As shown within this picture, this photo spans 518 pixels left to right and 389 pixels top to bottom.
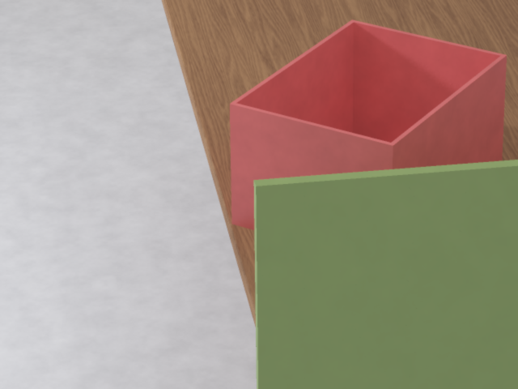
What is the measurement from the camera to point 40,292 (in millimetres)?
4883

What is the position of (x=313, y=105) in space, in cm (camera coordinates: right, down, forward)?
(9.4, -15.3, 380.4)

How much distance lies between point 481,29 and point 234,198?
3.082 ft

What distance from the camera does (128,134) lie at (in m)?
5.585

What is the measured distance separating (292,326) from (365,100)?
2.312 feet

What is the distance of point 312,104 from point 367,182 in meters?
0.587

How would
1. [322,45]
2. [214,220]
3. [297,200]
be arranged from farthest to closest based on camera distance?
[214,220], [322,45], [297,200]

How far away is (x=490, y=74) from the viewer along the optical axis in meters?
3.685

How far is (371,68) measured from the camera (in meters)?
3.878

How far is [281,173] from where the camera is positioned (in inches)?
140.50

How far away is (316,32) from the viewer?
4.376 meters

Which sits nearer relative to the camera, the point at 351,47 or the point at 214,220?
the point at 351,47

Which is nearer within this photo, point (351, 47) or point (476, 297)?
point (476, 297)

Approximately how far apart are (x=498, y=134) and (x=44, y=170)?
1880 mm

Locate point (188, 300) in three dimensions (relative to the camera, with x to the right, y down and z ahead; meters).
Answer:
(-0.154, 0.232, 4.844)

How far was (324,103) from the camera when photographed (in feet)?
12.594

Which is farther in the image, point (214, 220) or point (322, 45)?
point (214, 220)

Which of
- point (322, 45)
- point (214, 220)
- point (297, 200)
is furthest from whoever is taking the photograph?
point (214, 220)

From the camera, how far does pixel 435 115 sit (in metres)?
3.535

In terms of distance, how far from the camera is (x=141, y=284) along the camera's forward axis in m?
4.910

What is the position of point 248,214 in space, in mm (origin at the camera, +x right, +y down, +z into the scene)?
(-18, 33, 3642)

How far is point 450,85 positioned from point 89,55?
236.2 centimetres

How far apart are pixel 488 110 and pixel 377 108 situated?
0.260 metres
